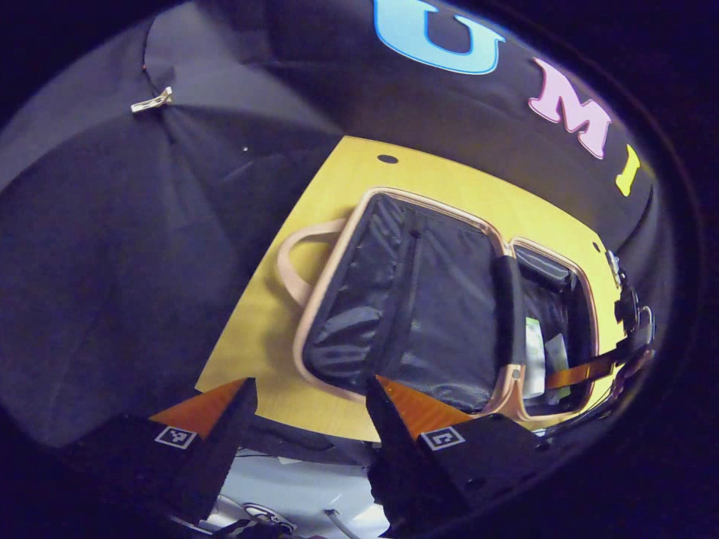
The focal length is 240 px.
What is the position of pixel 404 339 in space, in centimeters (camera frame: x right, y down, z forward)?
(4.8, 8.0, 23.3)

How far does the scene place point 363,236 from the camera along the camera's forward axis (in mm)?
296

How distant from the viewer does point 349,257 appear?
0.269 metres

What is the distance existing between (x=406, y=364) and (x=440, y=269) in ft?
0.478

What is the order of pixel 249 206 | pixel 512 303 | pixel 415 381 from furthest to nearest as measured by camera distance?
pixel 249 206 > pixel 512 303 > pixel 415 381

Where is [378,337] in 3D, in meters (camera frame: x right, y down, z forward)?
(0.021, 0.075, 0.228)

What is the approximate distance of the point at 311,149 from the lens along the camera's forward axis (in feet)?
2.043

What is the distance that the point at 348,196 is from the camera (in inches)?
17.81

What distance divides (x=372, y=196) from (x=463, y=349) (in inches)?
10.34

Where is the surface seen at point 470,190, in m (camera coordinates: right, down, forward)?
(0.304, -0.233, 0.559)

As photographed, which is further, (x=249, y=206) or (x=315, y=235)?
(x=249, y=206)

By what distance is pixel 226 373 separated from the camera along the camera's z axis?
0.769ft

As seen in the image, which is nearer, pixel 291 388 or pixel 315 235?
pixel 291 388

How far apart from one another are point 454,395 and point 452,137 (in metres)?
0.666

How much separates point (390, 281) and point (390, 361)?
0.101m

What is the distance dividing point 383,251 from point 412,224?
8.0 cm

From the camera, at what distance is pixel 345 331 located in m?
0.220

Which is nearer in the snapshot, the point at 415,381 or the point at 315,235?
the point at 415,381

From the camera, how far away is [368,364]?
8.23 inches

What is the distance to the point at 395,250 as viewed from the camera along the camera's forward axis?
30.2 centimetres

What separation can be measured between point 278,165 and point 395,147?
34.9cm

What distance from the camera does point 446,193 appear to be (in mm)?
526

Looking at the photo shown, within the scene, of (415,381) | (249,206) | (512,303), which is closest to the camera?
(415,381)
